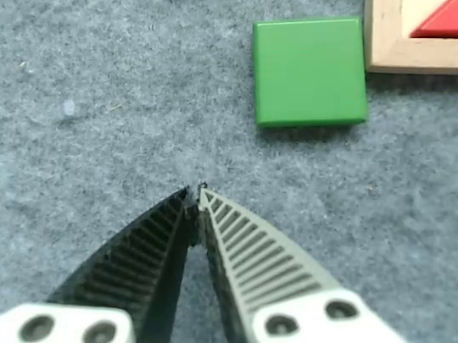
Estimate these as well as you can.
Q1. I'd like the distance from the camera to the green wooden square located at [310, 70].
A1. About 12.4 centimetres.

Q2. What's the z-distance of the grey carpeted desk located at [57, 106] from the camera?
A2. About 14.0 centimetres.

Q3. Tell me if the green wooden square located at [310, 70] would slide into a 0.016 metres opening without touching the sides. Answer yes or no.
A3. No.

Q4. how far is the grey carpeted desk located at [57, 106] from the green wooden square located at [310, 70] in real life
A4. About 9.1 centimetres.

